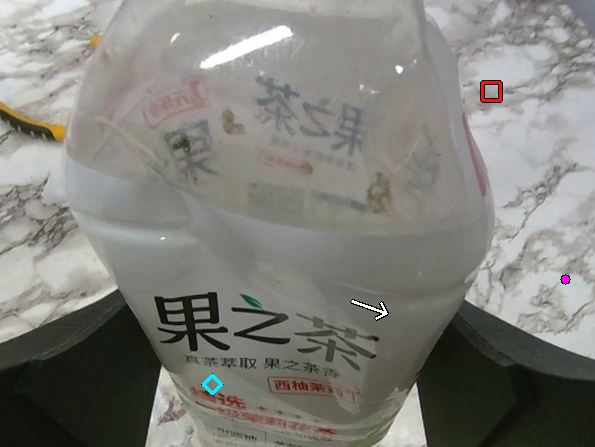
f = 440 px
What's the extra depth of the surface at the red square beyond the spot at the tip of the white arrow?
My estimate is 15.0 inches.
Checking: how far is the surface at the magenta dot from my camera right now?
That's 15.3 inches.
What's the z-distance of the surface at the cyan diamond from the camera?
4.5 inches, roughly.
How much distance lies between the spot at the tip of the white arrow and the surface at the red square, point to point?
My estimate is 17.8 inches.
